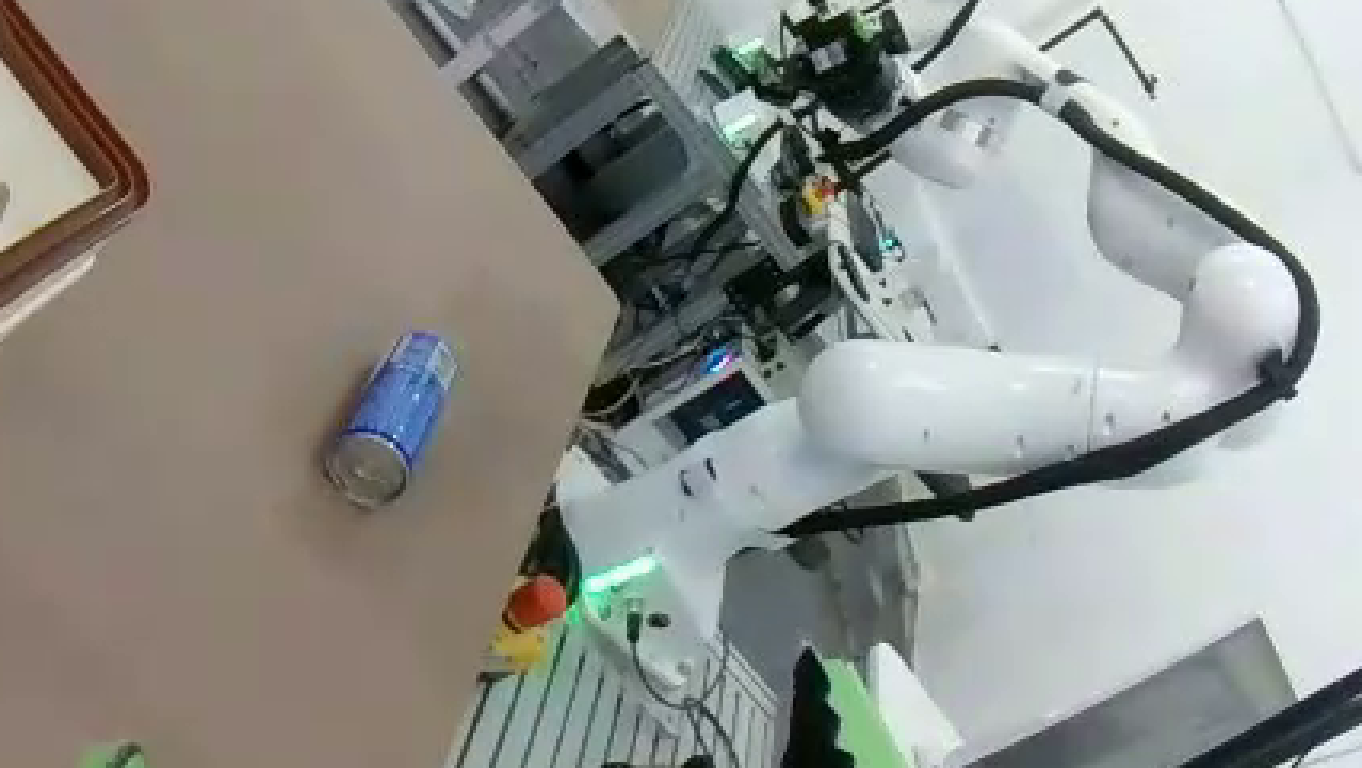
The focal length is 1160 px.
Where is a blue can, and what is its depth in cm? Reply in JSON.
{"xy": [391, 417], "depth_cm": 70.0}
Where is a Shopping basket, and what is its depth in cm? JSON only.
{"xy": [7, 142], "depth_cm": 36.7}
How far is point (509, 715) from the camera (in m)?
0.95
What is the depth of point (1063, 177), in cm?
371.9
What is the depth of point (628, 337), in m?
3.25
